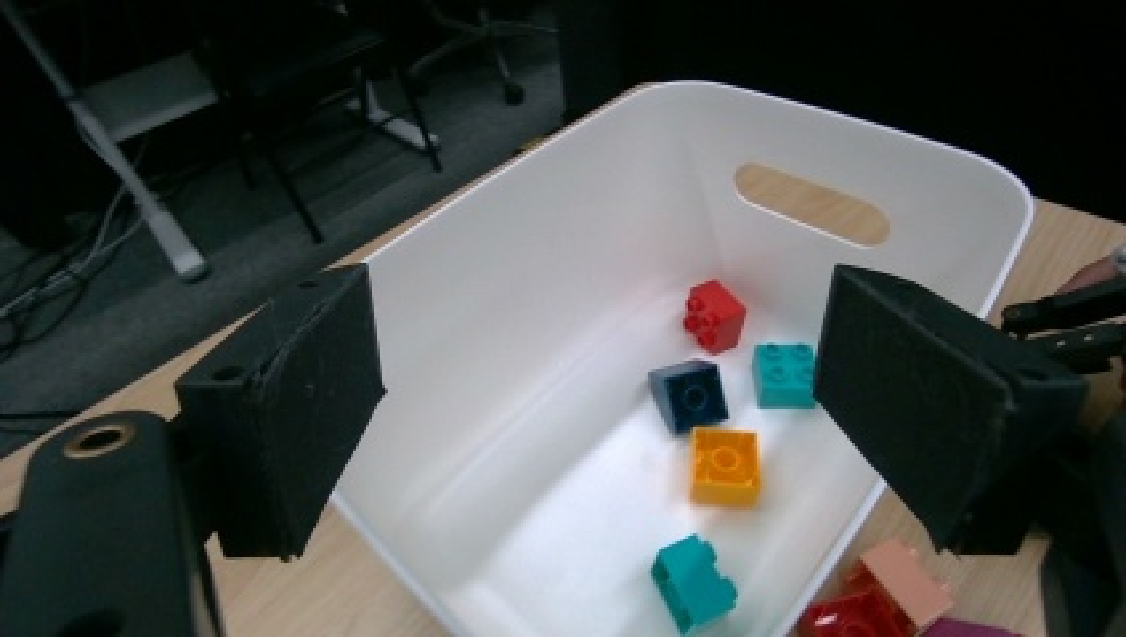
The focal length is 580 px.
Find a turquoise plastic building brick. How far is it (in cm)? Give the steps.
Position in the image: (697, 590)
Edges: (665, 596), (715, 571)
Apparent size = √((715 − 665)² + (596 − 571)²) = 56 px
True size ≈ 2.4 cm
Distance = focal length × true size ÷ apparent size = 580 × 2.4 ÷ 56 = 24.9 cm
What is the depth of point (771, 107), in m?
0.28
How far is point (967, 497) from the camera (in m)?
0.07
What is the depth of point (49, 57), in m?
1.39
